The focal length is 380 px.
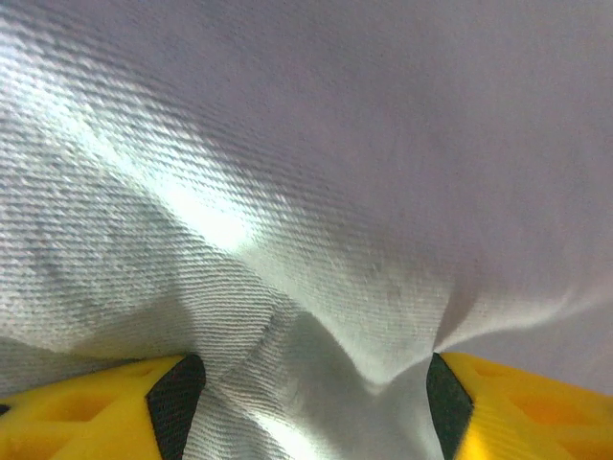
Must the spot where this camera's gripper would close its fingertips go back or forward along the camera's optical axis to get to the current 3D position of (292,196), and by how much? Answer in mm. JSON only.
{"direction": "back", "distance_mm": 23}

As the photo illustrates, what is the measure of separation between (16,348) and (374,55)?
10.3 cm

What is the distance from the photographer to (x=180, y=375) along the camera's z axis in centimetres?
8.4

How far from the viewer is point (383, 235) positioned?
84 mm

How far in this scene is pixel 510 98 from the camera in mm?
130

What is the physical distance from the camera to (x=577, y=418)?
0.062 meters

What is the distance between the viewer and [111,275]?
0.229ft

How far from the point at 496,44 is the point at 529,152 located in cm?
4.1

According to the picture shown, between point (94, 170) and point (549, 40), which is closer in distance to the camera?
point (94, 170)

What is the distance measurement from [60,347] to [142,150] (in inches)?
1.61

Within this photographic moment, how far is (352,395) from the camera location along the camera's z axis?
113mm

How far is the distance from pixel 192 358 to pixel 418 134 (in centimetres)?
8.4

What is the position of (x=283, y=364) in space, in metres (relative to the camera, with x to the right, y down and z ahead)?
(-0.006, 0.035, 0.097)

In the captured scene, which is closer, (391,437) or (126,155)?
(126,155)

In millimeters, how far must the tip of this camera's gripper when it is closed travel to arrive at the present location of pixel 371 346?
16

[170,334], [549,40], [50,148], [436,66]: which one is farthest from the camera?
[549,40]

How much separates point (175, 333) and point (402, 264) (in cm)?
5.4

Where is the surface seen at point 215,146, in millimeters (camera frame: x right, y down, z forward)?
(-16, -15, 65)

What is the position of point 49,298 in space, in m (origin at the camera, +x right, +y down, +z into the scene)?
(-0.044, 0.012, 0.064)

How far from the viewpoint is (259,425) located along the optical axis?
10.0 cm

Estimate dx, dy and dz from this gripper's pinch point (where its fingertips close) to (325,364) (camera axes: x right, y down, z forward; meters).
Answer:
(0.004, 0.008, 0.009)

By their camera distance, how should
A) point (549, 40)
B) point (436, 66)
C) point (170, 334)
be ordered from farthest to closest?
point (549, 40) → point (436, 66) → point (170, 334)

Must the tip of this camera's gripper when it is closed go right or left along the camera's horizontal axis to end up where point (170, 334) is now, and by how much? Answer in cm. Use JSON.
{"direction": "left", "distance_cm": 3.1}

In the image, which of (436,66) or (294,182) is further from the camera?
(436,66)

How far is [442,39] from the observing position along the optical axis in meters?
0.110

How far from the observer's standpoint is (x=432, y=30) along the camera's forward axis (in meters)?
0.108
